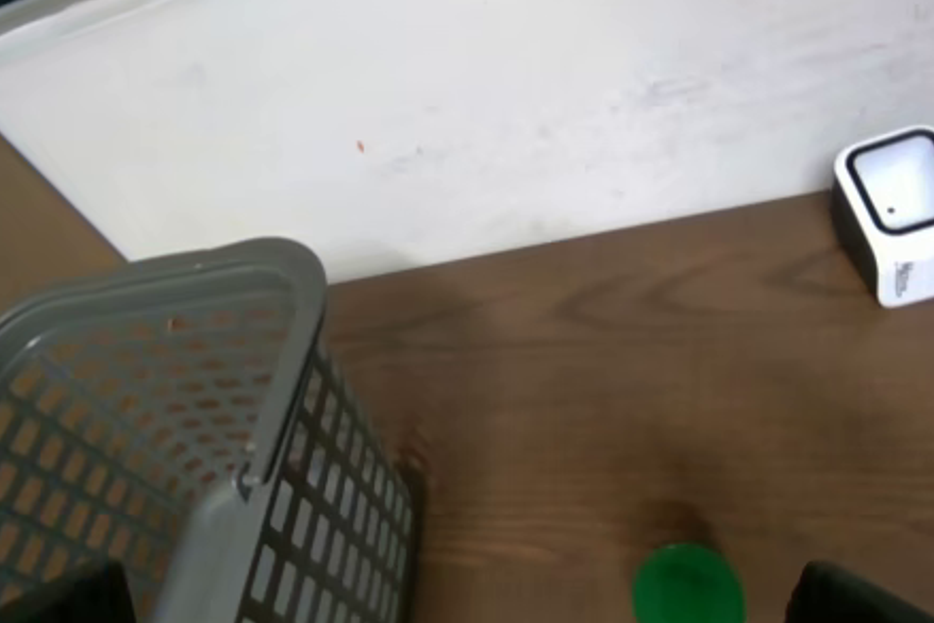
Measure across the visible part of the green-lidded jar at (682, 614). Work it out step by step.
True size ≈ 6.4 cm
Opposite edges: (635, 614), (745, 614)
Size in the image = 745 - 635 = 110 px
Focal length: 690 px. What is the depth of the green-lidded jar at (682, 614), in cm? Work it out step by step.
Distance from the camera = focal length × true size / size in the image = 690 × 6.4 / 110 = 40.1 cm
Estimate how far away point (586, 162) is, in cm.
66.1
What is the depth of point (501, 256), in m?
0.756
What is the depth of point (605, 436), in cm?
58.5
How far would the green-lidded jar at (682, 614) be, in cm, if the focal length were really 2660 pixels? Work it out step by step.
Distance from the camera = focal length × true size / size in the image = 2660 × 6.4 / 110 = 154.8 cm
